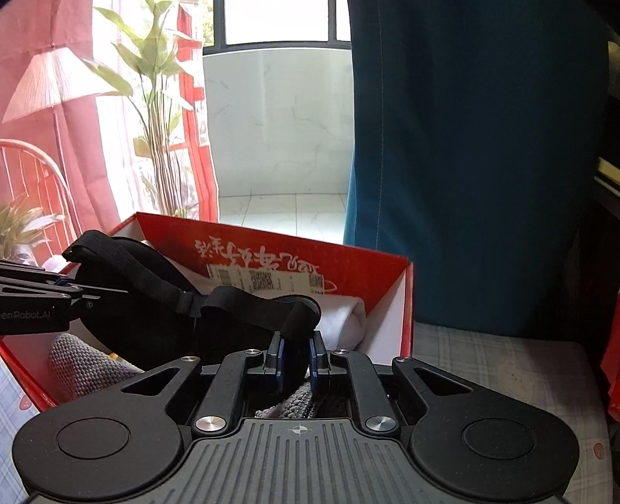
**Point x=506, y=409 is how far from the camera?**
5.1 centimeters

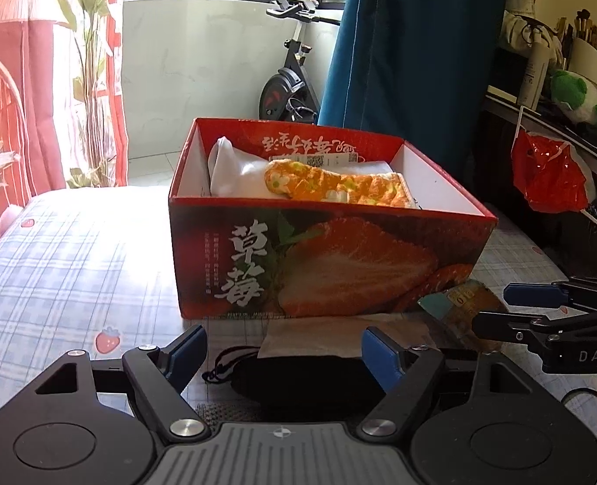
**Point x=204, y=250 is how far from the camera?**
24.4 centimeters

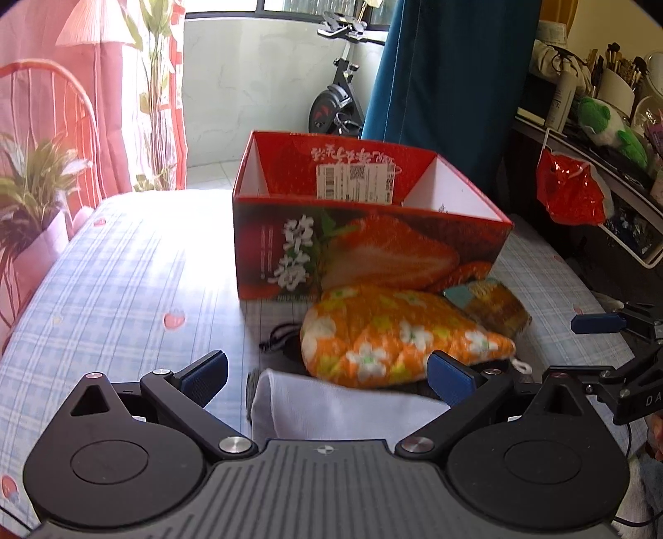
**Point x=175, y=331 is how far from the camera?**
29.1 centimeters

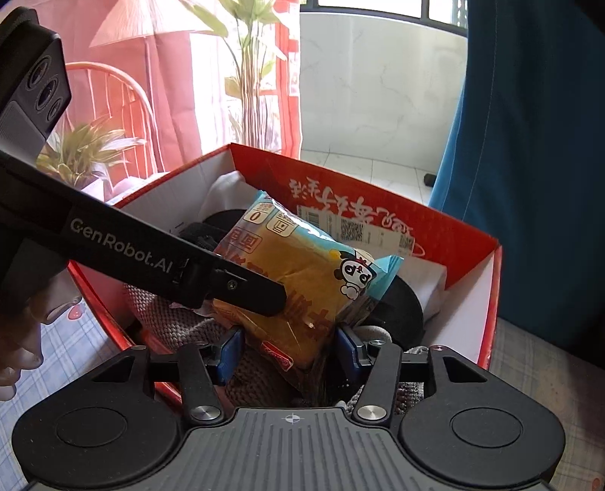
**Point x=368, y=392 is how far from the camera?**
6.5 centimeters

